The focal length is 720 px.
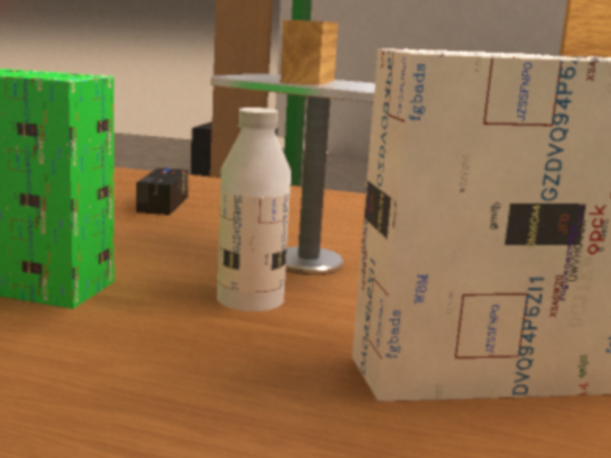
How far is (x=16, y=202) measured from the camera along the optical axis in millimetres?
531

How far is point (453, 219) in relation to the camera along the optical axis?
1.376 feet

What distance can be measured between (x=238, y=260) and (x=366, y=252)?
0.421 ft

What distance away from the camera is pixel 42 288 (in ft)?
1.79

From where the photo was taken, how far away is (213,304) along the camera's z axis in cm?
57.4

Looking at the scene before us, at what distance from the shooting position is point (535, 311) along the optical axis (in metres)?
0.45

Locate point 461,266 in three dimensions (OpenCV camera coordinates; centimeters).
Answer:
(9.1, 2.2, 42.9)

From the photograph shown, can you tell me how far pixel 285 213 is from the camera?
560 mm

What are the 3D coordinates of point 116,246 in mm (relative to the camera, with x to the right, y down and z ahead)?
(-187, 17, 701)

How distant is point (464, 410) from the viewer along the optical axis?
44.2 centimetres

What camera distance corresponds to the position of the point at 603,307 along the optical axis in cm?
45.6

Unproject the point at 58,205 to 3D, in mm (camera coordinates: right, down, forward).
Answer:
(-183, -17, 523)

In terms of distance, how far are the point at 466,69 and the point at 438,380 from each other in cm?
18.6

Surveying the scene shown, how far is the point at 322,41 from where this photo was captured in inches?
23.70
